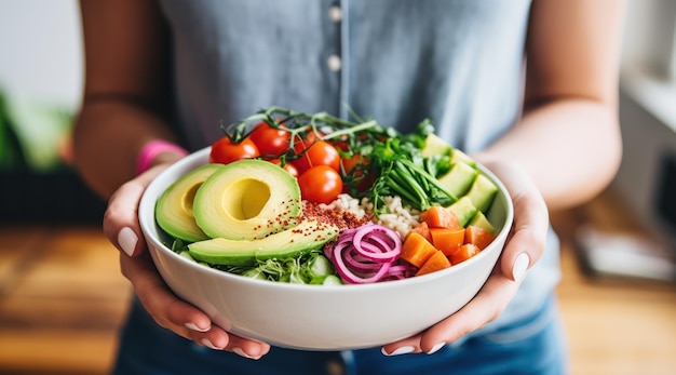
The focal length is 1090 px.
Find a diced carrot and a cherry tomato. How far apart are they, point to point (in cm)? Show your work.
Diced carrot: at (440, 217), depth ≈ 65.1 cm
Cherry tomato: at (232, 150), depth ≈ 69.3 cm
Gap across the image ≈ 13.4 cm
Depth gap = 69.3 - 65.1 = 4.2 cm
Distance = √(gap across the image² + depth gap²) = √(13.4² + 4.2²) = 14.0 cm
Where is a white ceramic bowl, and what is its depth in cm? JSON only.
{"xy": [318, 300], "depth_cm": 59.0}
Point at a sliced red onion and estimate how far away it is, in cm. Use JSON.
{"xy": [366, 254], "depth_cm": 62.1}
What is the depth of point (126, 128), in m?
0.85
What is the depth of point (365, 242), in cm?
63.3
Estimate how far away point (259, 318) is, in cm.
60.6
